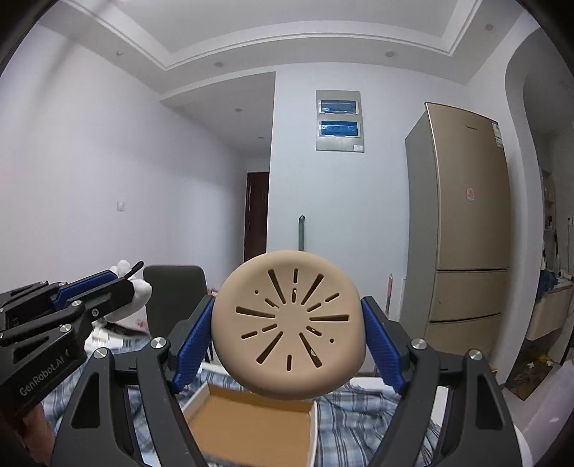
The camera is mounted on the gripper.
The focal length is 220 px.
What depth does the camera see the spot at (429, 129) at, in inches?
about 31.6in
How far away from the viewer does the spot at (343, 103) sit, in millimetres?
about 1323mm
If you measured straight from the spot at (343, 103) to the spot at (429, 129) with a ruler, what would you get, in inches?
about 29.2in
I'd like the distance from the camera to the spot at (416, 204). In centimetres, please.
about 112.4cm
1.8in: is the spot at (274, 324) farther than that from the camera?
yes
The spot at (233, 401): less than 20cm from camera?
no
